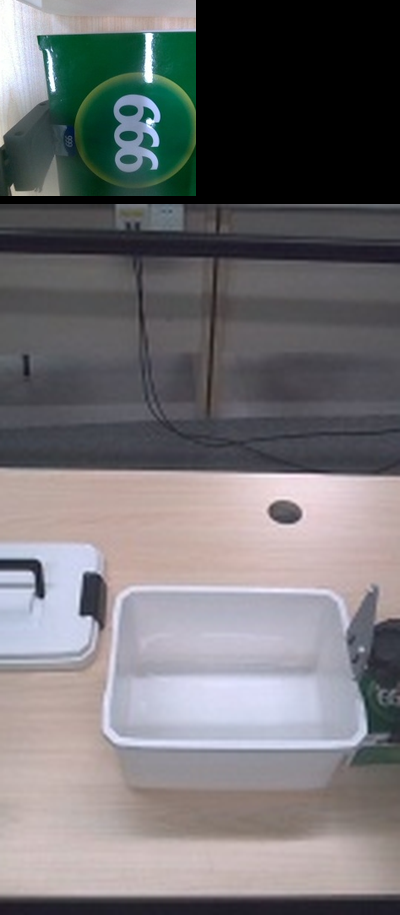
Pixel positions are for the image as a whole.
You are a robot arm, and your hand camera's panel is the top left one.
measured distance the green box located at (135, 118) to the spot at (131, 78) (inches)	0.7
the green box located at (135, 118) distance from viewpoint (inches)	3.0
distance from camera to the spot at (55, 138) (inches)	3.3
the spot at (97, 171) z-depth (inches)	3.3
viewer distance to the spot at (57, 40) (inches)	2.9
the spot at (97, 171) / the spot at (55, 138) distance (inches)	1.0
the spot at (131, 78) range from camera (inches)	2.9
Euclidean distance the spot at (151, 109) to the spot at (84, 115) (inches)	1.1
